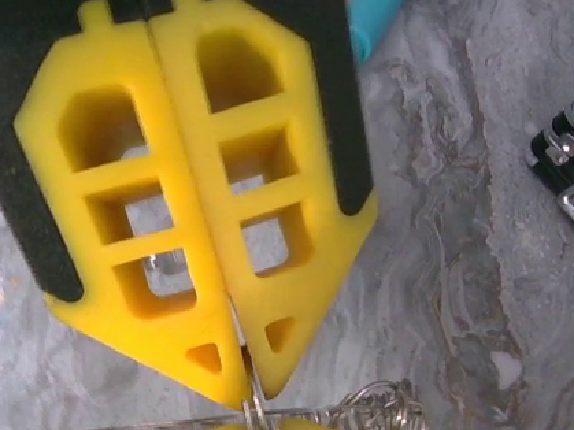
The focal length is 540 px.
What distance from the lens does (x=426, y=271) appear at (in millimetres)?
323

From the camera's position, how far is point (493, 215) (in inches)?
13.85

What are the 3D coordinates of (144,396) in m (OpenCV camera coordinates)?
(-0.071, 0.091, 0.259)

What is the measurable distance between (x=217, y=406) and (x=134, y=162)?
0.713 ft

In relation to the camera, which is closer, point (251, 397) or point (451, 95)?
point (251, 397)

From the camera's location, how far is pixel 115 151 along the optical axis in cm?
9.0

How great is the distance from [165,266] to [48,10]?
22.8 cm

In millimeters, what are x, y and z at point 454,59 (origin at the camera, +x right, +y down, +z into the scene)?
(124, -115, 410)

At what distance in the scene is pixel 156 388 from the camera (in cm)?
26.3

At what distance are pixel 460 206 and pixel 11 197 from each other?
0.316 metres

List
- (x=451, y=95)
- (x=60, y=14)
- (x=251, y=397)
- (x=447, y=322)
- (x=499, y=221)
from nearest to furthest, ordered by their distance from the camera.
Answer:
(x=60, y=14)
(x=251, y=397)
(x=447, y=322)
(x=499, y=221)
(x=451, y=95)

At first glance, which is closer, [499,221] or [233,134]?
[233,134]

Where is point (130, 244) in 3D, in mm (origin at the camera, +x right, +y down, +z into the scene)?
(-23, 4, 77)

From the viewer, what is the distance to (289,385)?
0.276 meters

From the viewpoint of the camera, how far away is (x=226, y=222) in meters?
0.079

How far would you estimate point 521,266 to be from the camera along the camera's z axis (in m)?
0.337

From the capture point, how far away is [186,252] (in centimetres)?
7.8

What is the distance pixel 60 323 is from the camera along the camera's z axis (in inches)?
10.54

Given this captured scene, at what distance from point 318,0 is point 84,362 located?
0.239m

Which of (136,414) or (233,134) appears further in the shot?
(136,414)

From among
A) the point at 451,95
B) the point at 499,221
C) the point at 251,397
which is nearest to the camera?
the point at 251,397

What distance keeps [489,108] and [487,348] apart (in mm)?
177

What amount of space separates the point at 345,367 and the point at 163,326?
222mm
